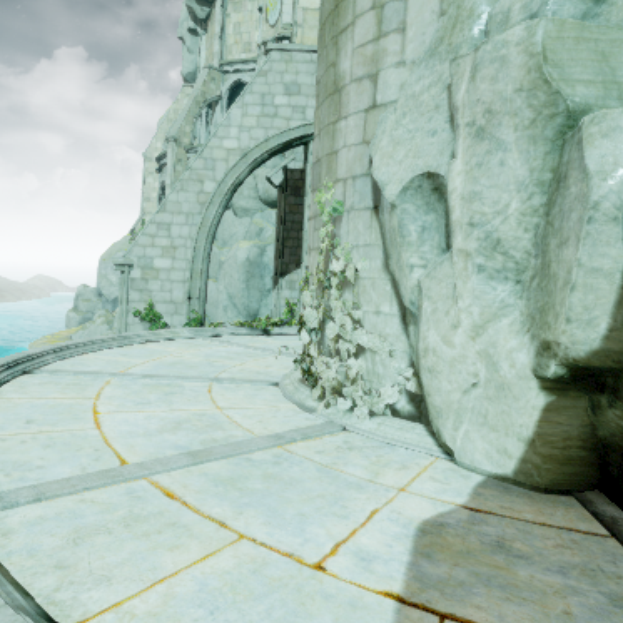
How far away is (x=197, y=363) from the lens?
30.3 ft

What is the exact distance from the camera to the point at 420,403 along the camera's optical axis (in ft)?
19.0

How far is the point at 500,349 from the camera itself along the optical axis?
15.5ft

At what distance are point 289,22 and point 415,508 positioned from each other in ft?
112

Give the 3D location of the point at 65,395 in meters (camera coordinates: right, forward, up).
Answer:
(-3.07, 6.48, -1.03)

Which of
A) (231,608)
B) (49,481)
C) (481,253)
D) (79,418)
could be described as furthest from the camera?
(79,418)

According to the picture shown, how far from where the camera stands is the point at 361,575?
3.20 meters

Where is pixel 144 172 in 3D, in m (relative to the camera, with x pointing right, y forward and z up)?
(-13.77, 41.87, 11.43)

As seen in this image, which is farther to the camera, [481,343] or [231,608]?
[481,343]

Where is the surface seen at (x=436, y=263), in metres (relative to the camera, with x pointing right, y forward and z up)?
(1.18, 5.27, 0.48)

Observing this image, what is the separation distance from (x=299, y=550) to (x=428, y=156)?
3622 millimetres

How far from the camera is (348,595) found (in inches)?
118

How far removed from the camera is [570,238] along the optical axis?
158 inches

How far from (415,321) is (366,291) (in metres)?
0.75

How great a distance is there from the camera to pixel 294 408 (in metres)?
6.73

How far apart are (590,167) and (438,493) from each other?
2664 mm

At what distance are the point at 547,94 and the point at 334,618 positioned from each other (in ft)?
12.6

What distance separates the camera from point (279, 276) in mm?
18044

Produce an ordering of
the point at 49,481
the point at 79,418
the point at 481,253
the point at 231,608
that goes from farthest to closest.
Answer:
the point at 79,418
the point at 481,253
the point at 49,481
the point at 231,608

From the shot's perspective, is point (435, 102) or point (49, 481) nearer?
point (49, 481)

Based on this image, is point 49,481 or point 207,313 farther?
point 207,313

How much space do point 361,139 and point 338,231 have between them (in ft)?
3.68

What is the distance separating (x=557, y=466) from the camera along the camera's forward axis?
4.63m
